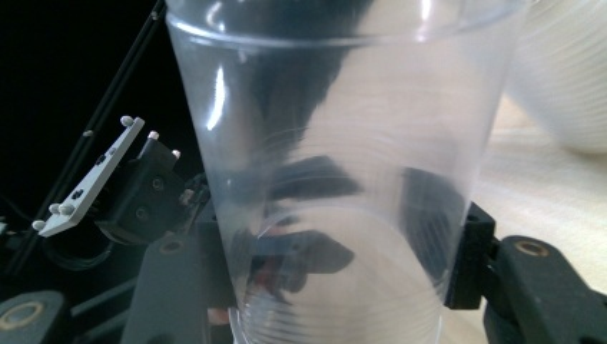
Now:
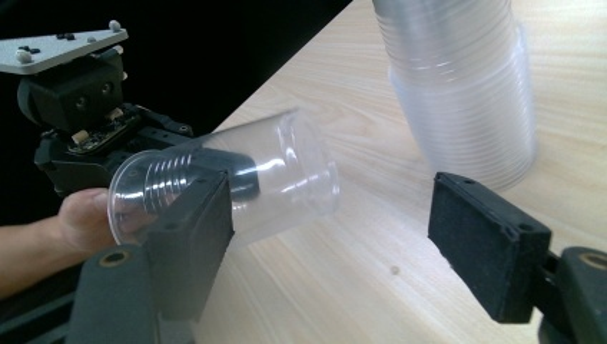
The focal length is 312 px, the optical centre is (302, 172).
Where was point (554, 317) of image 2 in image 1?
on the gripper
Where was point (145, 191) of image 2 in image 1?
moved
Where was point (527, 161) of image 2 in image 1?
out of view
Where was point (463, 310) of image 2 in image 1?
out of view
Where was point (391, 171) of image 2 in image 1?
[494, 144]
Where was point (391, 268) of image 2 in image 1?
hidden
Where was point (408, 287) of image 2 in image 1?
hidden
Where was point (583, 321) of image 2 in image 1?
on the gripper
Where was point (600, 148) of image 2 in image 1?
out of view
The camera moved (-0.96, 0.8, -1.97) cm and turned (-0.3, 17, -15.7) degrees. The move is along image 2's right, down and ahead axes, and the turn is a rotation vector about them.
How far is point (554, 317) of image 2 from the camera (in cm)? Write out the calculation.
Same point in image 1: it moves with the camera, so can't triangulate
Depth by eye ≈ 6.4 cm
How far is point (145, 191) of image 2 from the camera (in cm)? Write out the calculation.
Same point in image 1: it moved, so can't triangulate
Depth by eye ≈ 15.0 cm
